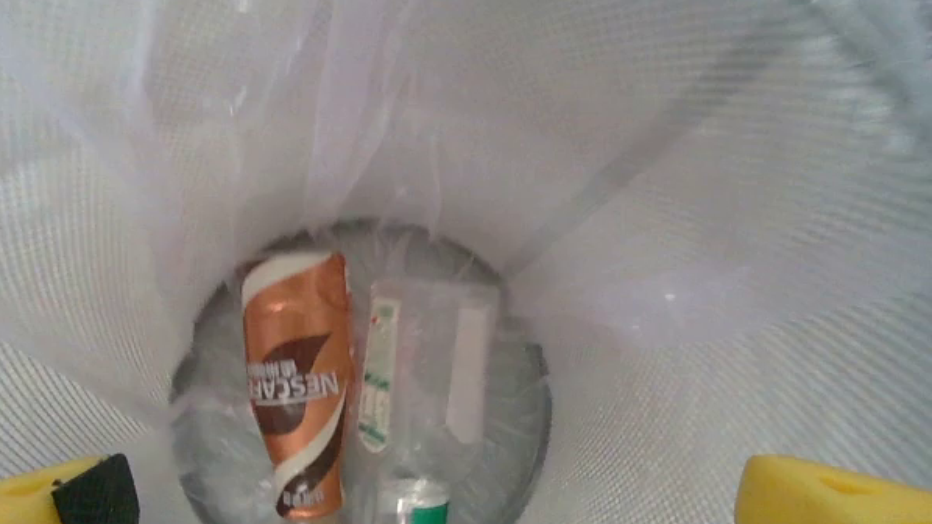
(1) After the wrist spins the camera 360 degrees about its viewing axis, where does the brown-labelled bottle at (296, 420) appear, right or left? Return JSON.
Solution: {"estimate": "left"}
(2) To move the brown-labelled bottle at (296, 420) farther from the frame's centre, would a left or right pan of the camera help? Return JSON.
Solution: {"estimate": "right"}
